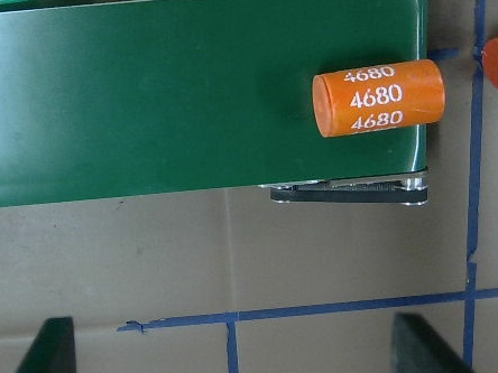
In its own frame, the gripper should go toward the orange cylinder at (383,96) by 4.7 inches to the right and 2.7 inches up.
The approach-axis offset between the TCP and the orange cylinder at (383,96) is 8.1 inches.
